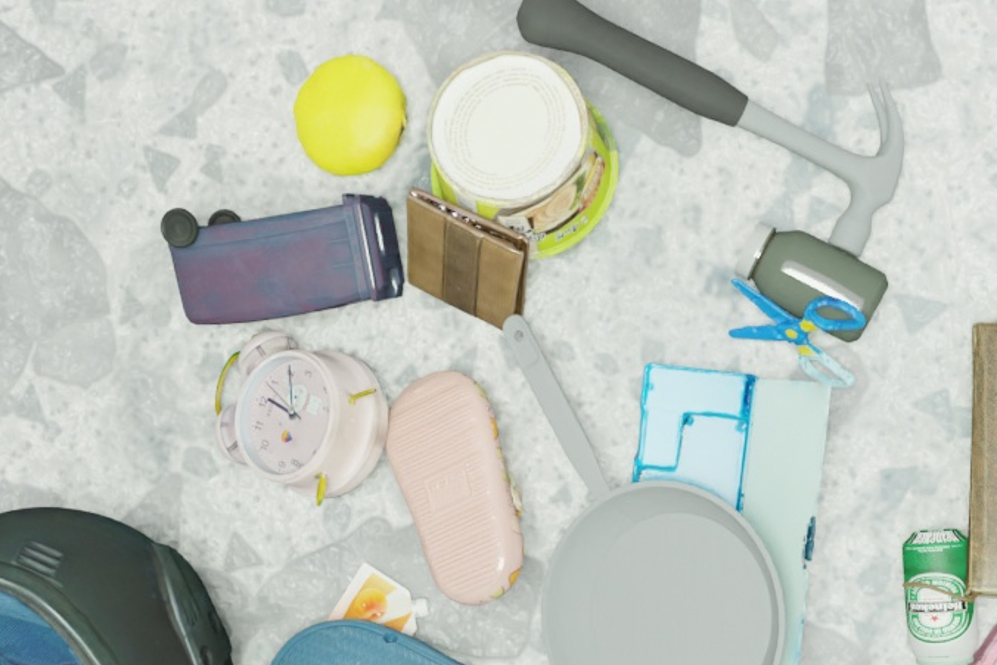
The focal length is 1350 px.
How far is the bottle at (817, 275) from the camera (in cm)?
102.5
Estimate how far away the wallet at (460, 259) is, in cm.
102.9
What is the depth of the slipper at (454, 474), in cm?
104.9
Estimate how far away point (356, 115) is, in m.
1.05
